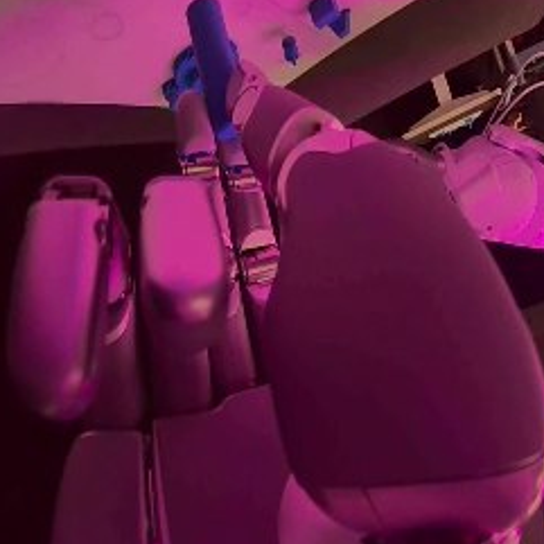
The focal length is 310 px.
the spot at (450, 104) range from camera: 1.332 metres.
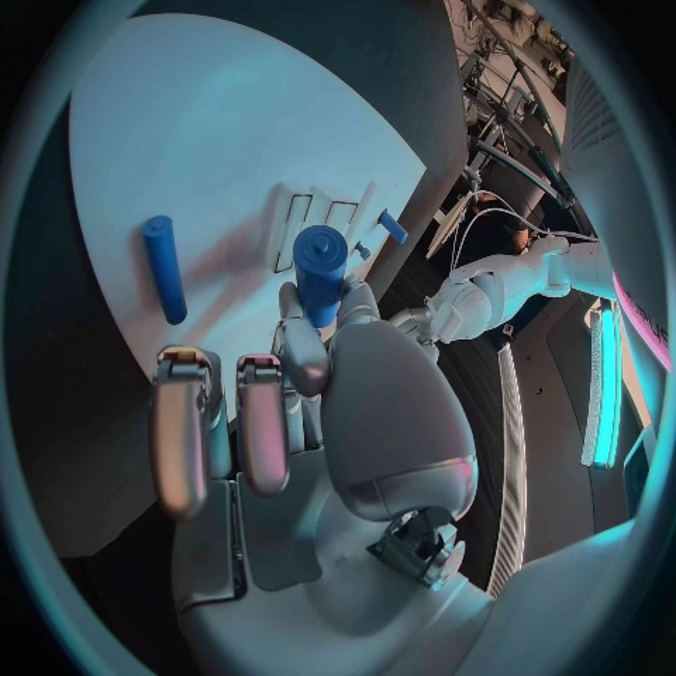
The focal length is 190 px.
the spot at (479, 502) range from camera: 0.969 metres.
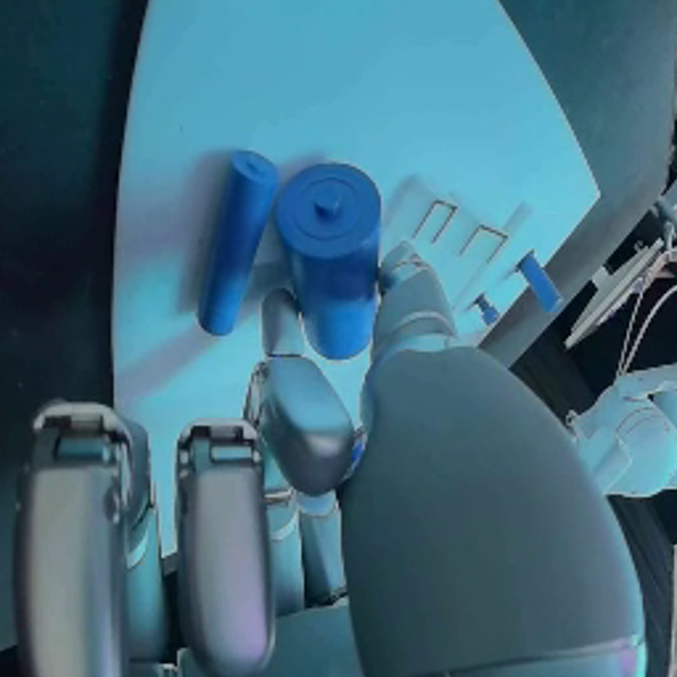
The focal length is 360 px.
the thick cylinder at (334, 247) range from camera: 0.107 metres.
